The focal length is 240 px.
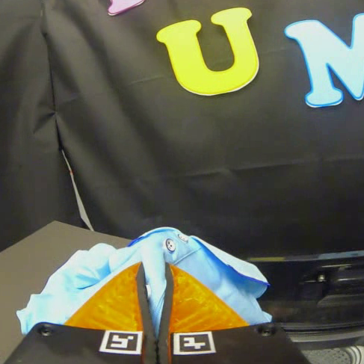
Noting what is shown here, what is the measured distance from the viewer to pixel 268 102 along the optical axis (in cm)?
66.6

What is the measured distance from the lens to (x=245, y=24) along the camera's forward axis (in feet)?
1.92

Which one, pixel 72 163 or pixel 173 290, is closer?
pixel 173 290

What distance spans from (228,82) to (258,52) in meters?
0.15

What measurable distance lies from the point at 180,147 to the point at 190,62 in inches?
13.10

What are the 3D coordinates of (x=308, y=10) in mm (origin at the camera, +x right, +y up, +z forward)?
(398, 569, 475)

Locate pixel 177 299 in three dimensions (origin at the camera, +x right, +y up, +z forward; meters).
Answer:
(-0.001, -0.062, 0.101)

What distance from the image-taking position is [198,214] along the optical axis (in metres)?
0.89

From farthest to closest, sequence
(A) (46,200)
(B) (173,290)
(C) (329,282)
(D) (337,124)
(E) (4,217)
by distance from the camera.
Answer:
(A) (46,200), (E) (4,217), (D) (337,124), (C) (329,282), (B) (173,290)

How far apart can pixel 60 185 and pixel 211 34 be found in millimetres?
837

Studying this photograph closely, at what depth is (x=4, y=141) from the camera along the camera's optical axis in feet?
2.35

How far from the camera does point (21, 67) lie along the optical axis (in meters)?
0.73

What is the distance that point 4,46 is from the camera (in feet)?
2.14

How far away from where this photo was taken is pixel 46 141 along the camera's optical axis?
84.0cm

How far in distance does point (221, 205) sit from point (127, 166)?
376mm

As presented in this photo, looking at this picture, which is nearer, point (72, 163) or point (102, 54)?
point (102, 54)

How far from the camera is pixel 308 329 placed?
0.997ft

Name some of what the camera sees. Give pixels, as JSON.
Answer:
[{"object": "washing machine", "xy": [349, 308]}]
